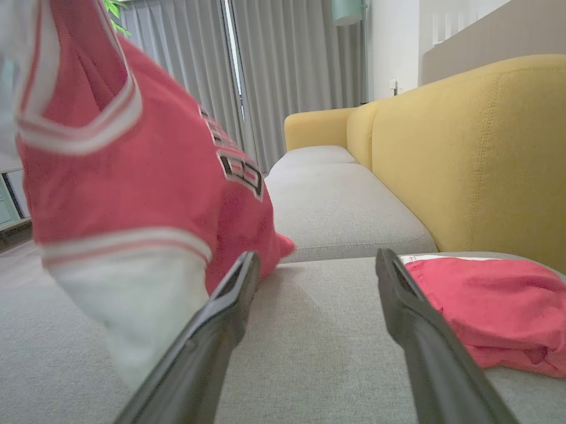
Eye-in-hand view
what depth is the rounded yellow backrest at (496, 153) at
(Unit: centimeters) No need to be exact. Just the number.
49

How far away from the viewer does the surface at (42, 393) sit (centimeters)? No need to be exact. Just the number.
27

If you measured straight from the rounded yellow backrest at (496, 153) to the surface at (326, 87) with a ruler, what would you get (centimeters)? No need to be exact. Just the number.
332

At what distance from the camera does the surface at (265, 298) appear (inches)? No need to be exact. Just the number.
14

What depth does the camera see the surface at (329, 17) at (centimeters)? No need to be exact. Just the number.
333

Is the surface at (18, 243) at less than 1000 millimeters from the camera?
No.

